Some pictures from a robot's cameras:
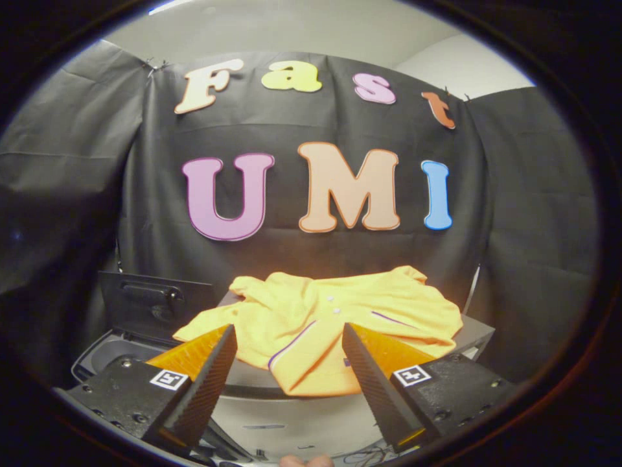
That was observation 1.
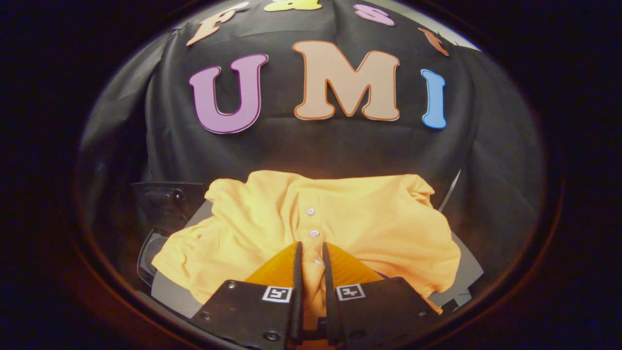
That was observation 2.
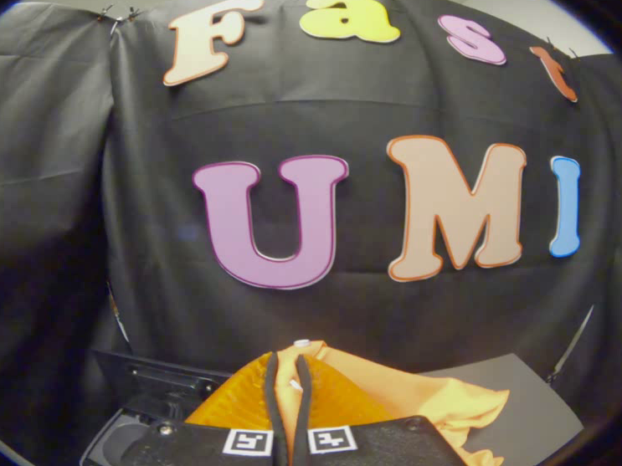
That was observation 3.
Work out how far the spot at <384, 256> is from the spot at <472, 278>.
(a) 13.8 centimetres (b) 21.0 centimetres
b
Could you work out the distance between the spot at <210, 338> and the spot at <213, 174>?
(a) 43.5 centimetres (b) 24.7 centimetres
a
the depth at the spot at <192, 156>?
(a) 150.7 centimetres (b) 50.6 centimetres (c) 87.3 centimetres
b
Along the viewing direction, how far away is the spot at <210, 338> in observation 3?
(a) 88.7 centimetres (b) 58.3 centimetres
b
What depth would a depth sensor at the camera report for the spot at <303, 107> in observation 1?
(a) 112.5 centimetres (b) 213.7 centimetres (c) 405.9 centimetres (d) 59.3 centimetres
d
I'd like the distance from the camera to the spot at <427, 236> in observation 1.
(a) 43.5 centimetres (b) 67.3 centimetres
b
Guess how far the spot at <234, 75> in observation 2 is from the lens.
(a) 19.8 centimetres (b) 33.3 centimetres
b
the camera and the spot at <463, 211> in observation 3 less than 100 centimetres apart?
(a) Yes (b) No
a
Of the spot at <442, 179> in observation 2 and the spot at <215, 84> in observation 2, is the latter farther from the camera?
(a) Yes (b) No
b
